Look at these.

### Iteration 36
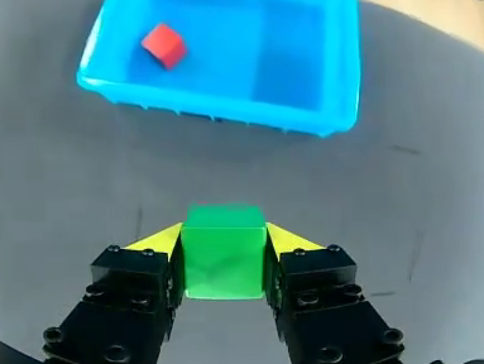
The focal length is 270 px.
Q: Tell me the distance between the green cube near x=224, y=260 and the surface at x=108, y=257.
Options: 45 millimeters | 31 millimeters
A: 45 millimeters

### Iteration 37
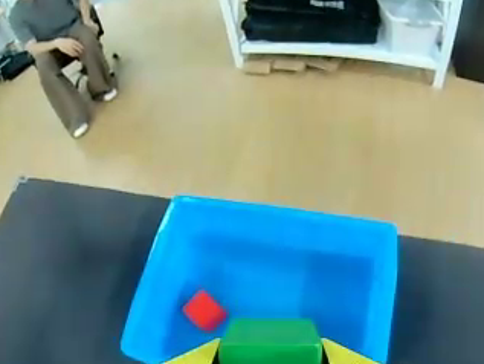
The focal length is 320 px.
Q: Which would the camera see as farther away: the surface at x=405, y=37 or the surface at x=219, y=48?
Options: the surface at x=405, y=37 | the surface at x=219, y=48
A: the surface at x=219, y=48
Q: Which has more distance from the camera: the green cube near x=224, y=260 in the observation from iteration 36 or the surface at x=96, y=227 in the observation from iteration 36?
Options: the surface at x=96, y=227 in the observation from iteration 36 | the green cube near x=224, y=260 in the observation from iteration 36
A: the surface at x=96, y=227 in the observation from iteration 36

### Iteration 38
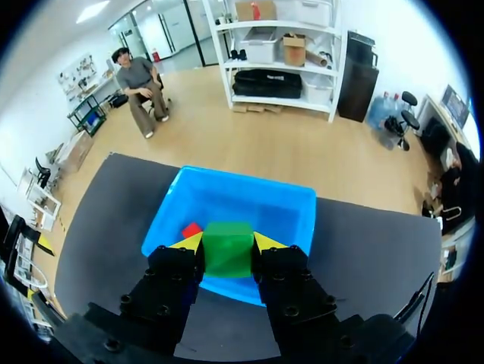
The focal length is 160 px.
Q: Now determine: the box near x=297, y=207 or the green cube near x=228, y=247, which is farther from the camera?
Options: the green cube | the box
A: the box
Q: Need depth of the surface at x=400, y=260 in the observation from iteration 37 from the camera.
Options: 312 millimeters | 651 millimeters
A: 312 millimeters
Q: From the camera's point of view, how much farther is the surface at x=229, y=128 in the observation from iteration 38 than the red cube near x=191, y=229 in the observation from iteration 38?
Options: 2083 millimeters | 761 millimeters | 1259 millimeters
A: 1259 millimeters
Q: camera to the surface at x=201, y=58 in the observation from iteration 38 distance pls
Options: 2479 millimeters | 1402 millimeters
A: 2479 millimeters
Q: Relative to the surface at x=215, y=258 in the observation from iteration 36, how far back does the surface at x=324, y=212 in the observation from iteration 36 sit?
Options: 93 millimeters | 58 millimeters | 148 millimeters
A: 148 millimeters
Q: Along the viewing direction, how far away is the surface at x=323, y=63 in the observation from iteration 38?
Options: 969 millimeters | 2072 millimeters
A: 969 millimeters
